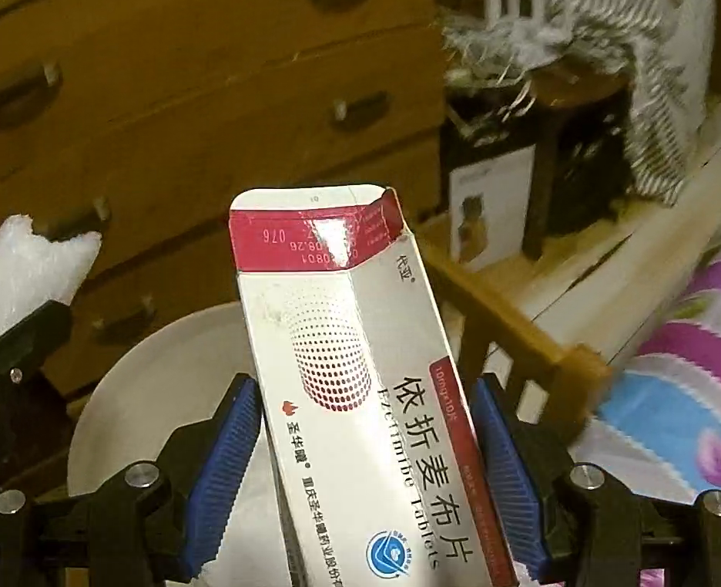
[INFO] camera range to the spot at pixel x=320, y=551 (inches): 4
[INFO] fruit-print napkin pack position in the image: not found
